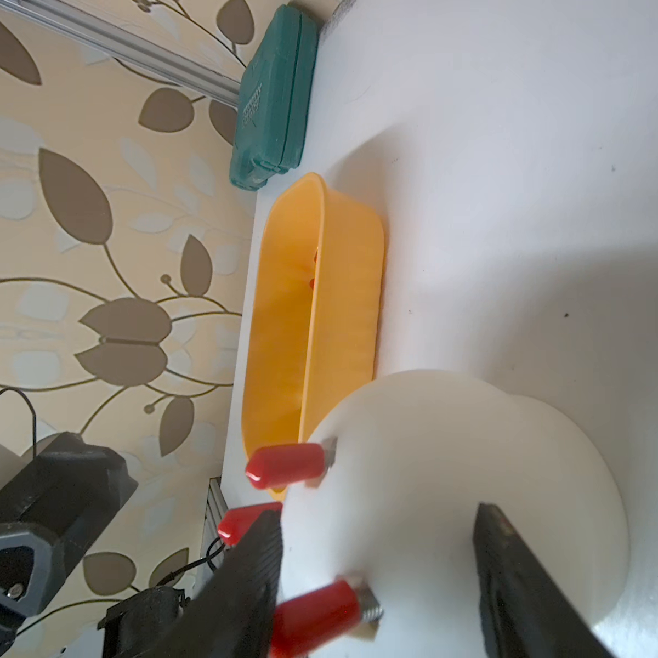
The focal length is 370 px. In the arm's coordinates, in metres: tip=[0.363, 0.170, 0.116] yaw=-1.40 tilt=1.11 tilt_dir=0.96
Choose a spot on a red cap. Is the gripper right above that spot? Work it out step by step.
Red cap: at (228, 528)
Where the gripper would land: (387, 529)
Gap right in the picture ≈ -0.057 m
Gap up in the picture ≈ -0.009 m
Picture right, in the arm's axes = (cos(yaw), sin(yaw)) = (cos(-1.40), sin(-1.40)) = (0.170, -0.985)
Picture up, in the arm's axes = (-sin(yaw), cos(yaw)) = (0.985, 0.170)
Move = gap right × picture right + gap up × picture up = -0.057 × (0.170, -0.985) + (-0.009) × (0.985, 0.170) = (-0.019, 0.055) m
Target = tip + move = (0.363, 0.170) + (-0.019, 0.055) = (0.344, 0.225) m
Distance to move = √((-0.019)² + 0.055²) = 0.058 m
Lined up (within 0.02 m)? 0.058 ≥ 0.02, so no
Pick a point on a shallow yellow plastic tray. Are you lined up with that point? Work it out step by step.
Shallow yellow plastic tray: at (312, 341)
Where the gripper would land: (387, 529)
Gap right in the picture ≈ -0.155 m
Gap up in the picture ≈ 0.073 m
Picture right, in the arm's axes = (cos(yaw), sin(yaw)) = (cos(-1.40), sin(-1.40)) = (0.170, -0.985)
Picture up, in the arm's axes = (-sin(yaw), cos(yaw)) = (0.985, 0.170)
Move = gap right × picture right + gap up × picture up = -0.155 × (0.170, -0.985) + 0.073 × (0.985, 0.170) = (0.046, 0.165) m
Target = tip + move = (0.363, 0.170) + (0.046, 0.165) = (0.409, 0.335) m
Distance to move = √(0.046² + 0.165²) = 0.171 m
Lined up (within 0.02 m)? 0.171 ≥ 0.02, so no
